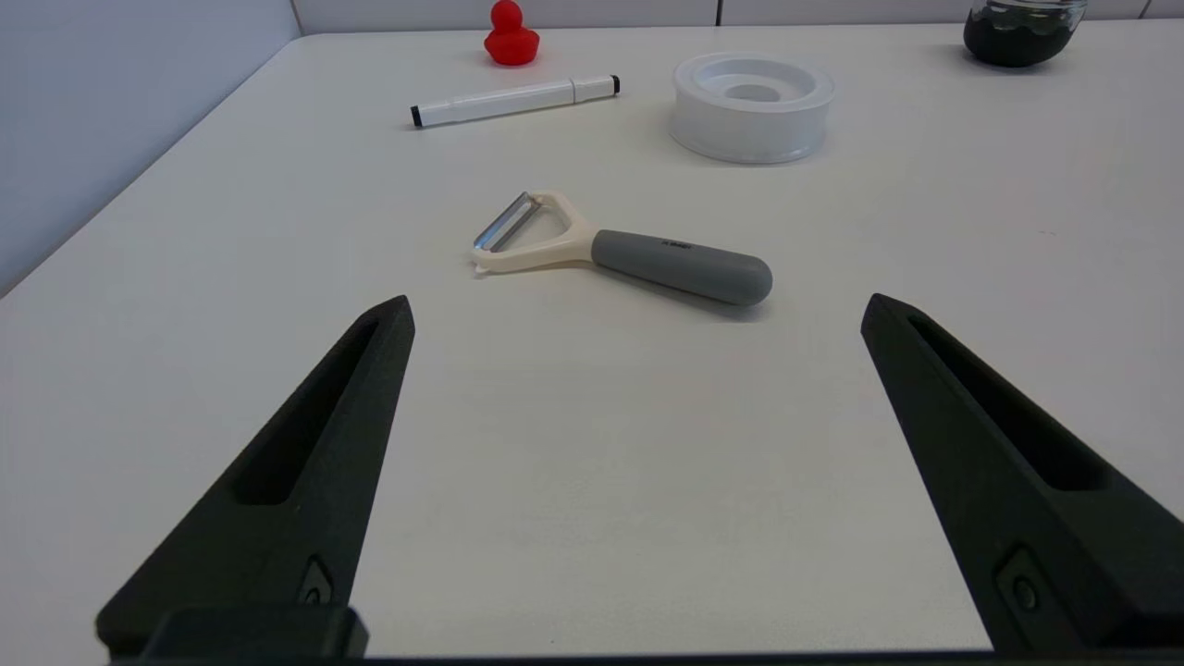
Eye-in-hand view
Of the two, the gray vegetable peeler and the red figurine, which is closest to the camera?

gray vegetable peeler

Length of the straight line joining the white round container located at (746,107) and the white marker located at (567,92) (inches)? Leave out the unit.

6.0

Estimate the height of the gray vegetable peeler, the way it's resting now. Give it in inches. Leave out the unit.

0.8

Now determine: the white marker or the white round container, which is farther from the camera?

white marker

